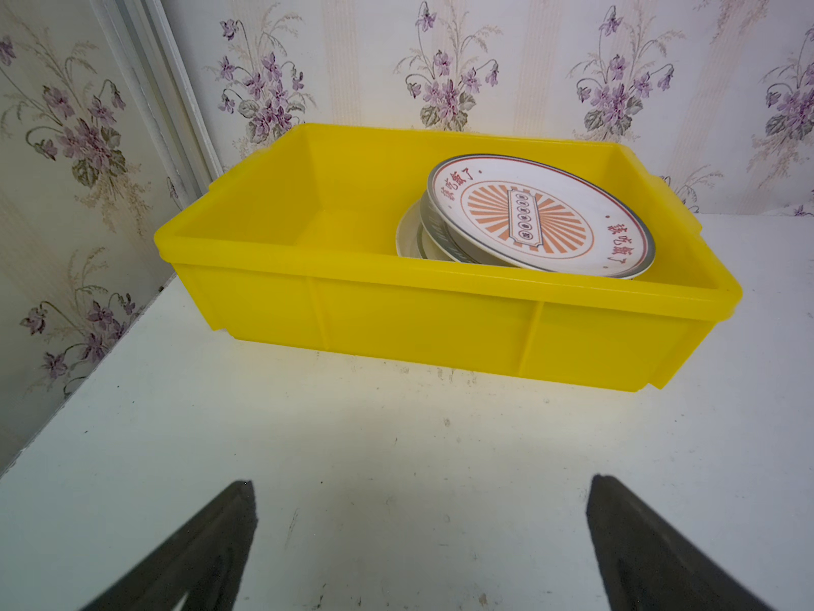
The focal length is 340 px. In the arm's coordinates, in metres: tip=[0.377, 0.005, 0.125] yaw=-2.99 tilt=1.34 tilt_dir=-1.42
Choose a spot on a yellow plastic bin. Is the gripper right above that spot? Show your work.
Yellow plastic bin: pixel (419, 327)
Going straight down, the gripper lands at: (427, 606)
Offset right in the picture ≈ -0.002 m
Offset up in the picture ≈ 0.131 m
Picture right, in the arm's axes = (cos(yaw), sin(yaw)) = (cos(-2.99), sin(-2.99)) = (-0.989, -0.151)
Picture up, in the arm's axes = (-sin(yaw), cos(yaw)) = (0.151, -0.989)
Move = offset right × picture right + offset up × picture up = -0.002 × (-0.989, -0.151) + 0.131 × (0.151, -0.989) = (0.022, -0.129) m
Target = tip + move = (0.377, 0.005) + (0.022, -0.129) = (0.399, -0.124) m
Length of the move = √(0.022² + (-0.129)²) = 0.131 m
Lined up (within 0.02 m)? 0.131 ≥ 0.02, so no
